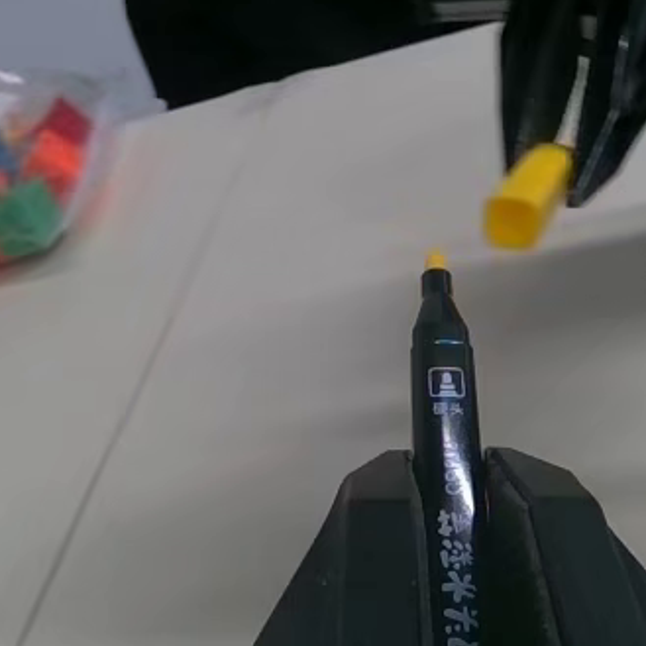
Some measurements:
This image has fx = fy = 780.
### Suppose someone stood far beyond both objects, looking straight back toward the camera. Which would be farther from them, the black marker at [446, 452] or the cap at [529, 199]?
the black marker

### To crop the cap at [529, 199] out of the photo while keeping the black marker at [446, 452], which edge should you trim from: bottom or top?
top

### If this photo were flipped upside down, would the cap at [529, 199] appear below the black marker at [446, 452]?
yes

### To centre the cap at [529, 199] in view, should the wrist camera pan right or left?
right

